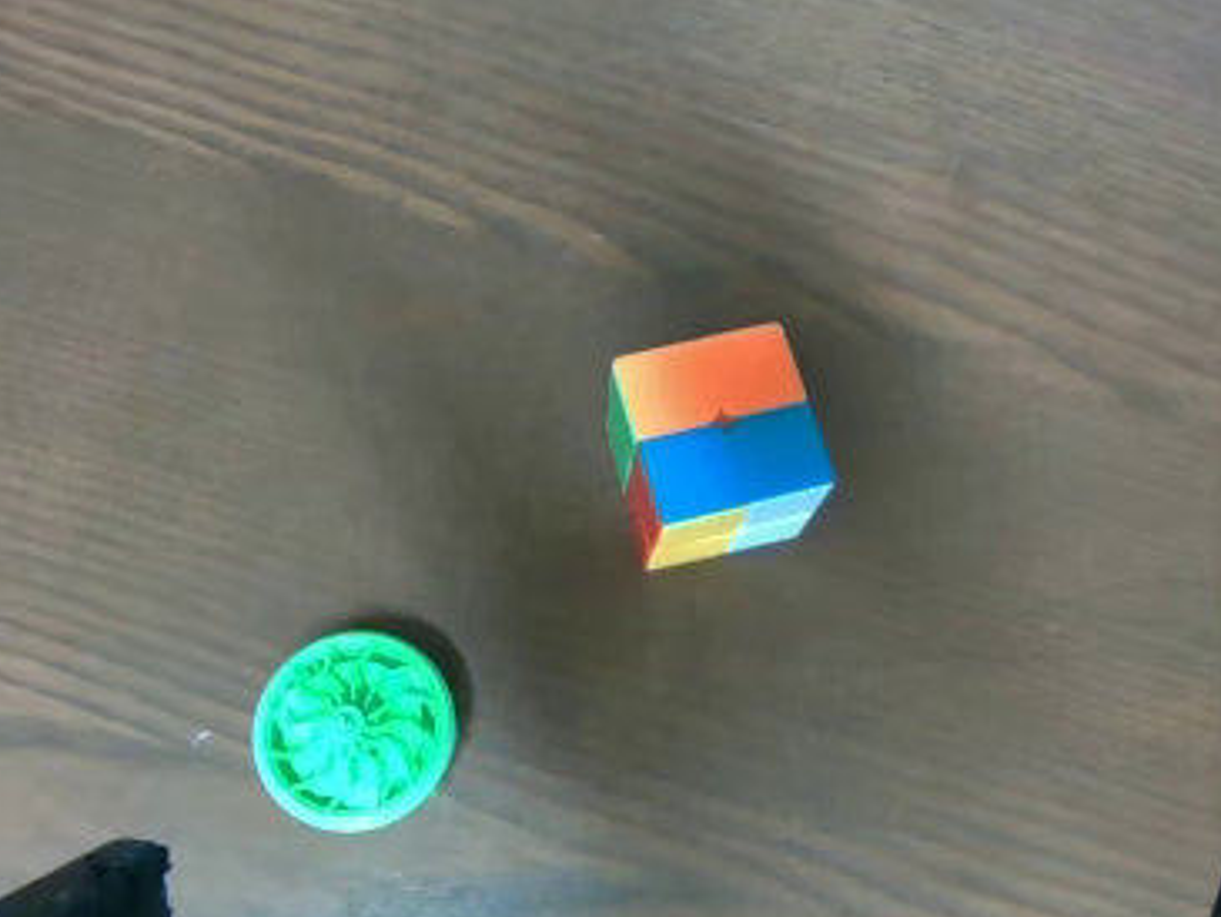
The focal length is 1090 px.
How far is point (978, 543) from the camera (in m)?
0.344
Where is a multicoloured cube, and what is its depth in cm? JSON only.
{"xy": [724, 466], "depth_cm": 28.7}
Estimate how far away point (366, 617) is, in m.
0.315
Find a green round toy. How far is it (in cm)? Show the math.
Position in the image: (352, 717)
Opposite edges: (282, 804), (426, 660)
Span in pixels = √((426 - 282)² + (804 - 660)²) = 204 px
Actual span ≈ 5.1 cm
Distance from the camera = focal length · actual span / span in pixels = 1090 · 5.1 / 204 = 27.2 cm
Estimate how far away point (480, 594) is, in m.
0.321
